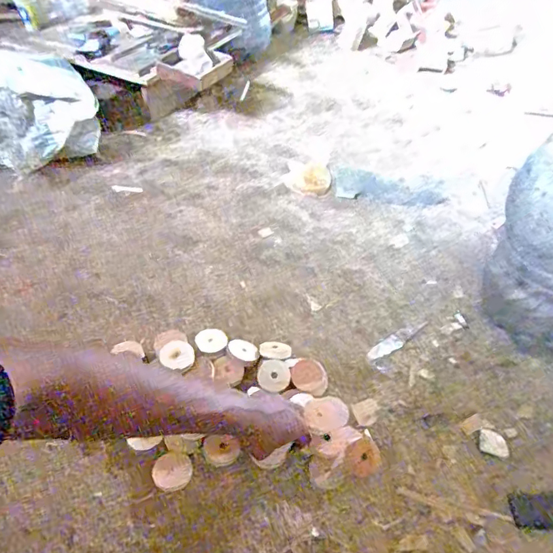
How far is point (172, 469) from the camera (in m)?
0.625
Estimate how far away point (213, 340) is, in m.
0.762
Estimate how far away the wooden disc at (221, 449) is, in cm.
65.2
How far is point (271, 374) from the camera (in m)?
0.743
